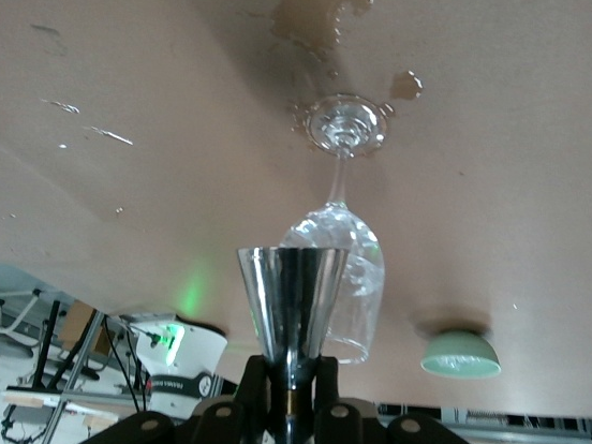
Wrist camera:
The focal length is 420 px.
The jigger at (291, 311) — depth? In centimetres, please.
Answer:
Approx. 14.3 centimetres.
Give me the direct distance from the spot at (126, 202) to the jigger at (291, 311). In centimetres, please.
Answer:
Approx. 43.7 centimetres.
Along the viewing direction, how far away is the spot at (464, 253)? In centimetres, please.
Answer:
Approx. 50.3 centimetres.
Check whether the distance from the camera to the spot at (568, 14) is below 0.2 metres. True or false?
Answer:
False.
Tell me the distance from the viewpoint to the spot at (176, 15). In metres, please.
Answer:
Approx. 0.301 metres.
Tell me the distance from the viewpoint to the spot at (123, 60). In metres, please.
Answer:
Approx. 0.343 metres.
